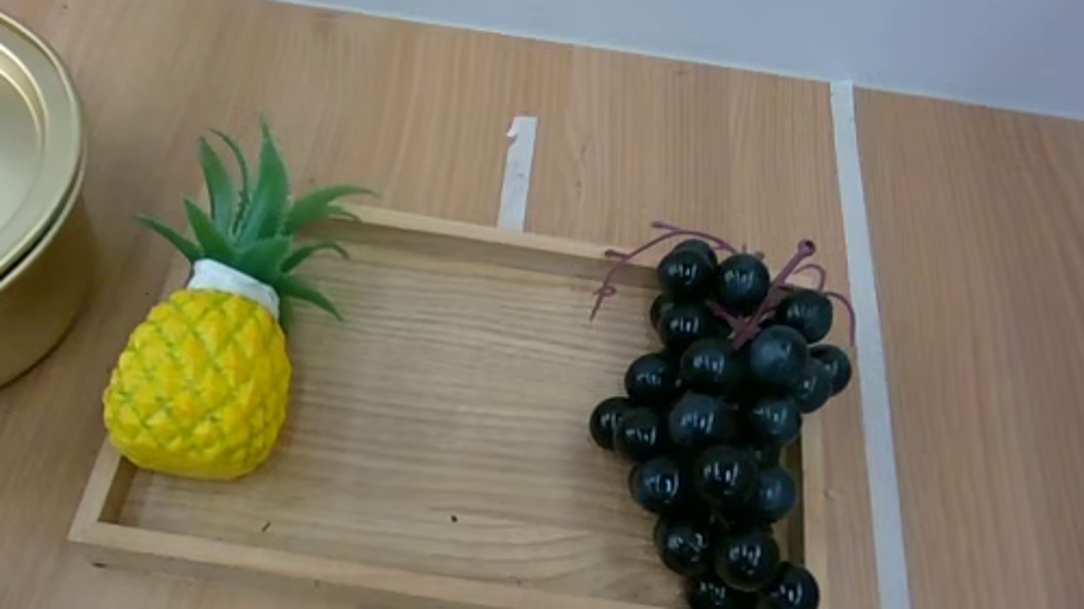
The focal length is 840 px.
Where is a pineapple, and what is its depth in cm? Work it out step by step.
Pixel: (200, 380)
Edge pixels: (192, 476), (269, 134)
Size in pixels = √((269 − 192)² + (476 − 134)²) = 351 px
Physical size ≈ 12.2 cm
Depth = focal length × physical size ÷ size in pixels = 840 × 12.2 ÷ 351 = 29.2 cm
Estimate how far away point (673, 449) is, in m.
0.284
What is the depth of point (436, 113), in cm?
41.3
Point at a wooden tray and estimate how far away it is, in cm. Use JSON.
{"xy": [436, 477], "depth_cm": 31.8}
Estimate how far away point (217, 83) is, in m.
0.411
